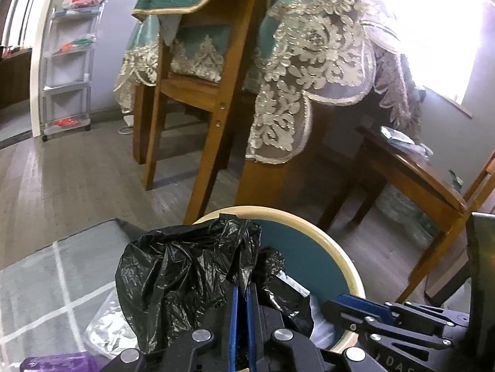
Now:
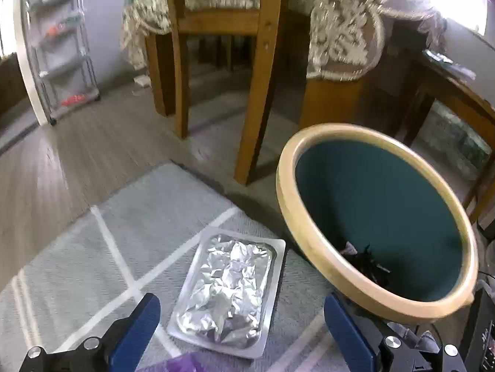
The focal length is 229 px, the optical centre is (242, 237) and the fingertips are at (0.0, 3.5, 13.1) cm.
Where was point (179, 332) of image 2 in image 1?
[87, 340]
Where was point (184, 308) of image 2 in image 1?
[93, 326]
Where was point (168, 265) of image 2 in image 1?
[92, 297]
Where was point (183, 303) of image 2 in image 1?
[94, 322]
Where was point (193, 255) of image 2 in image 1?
[108, 294]
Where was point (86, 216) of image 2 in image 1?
[49, 248]
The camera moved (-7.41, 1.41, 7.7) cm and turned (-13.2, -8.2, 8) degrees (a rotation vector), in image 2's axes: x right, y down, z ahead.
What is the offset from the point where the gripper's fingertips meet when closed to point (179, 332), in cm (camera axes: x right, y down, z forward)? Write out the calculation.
In image 1: (87, 340)
Lens distortion: too large to triangulate
Depth by eye ≈ 14.7 cm
Right of the camera ≈ -4.5 cm
Down from the camera ≈ 6.8 cm
Offset = (right, down, depth) - fingertips = (-4.5, 6.8, 14.7) - (0.0, 3.5, 13.1) = (-4.5, 3.3, 1.6) cm
Between the fingers? no
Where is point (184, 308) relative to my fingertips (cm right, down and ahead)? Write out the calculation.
In image 1: (93, 326)
Lens distortion: too large to triangulate
Depth by eye ≈ 15.7 cm
Right of the camera ≈ -4.2 cm
Down from the camera ≈ 5.2 cm
Offset = (right, down, depth) - fingertips = (-4.2, 5.2, 15.7) - (0.0, 3.5, 13.1) = (-4.2, 1.7, 2.6) cm
Between the fingers? no
